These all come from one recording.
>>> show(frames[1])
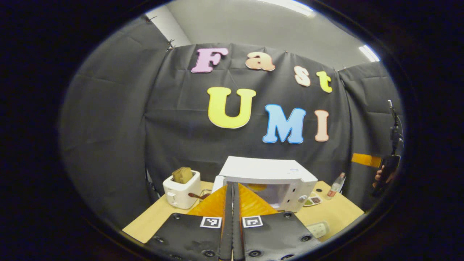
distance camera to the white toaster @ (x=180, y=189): 41.0 cm.
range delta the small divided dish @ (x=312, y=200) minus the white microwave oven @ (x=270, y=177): 8.0 cm.
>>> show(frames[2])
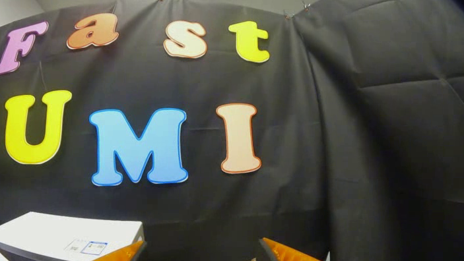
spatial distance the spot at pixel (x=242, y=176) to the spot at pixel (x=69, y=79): 75.0 cm.
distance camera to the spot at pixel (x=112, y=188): 58.8 cm.
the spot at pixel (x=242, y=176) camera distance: 72.4 cm.
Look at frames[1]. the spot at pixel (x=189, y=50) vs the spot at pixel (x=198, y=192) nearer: The spot at pixel (x=198, y=192).
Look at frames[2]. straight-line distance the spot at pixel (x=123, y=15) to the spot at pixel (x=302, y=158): 96.5 cm.
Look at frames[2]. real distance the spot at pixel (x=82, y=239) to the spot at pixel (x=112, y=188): 29.3 cm.
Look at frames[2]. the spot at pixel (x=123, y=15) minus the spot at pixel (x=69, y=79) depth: 9.8 cm.
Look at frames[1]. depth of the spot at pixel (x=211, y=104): 78.0 cm.
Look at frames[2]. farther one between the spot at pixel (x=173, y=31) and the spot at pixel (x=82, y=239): The spot at pixel (x=173, y=31).
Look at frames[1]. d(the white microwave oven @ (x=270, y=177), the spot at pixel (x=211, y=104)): 63.9 cm.
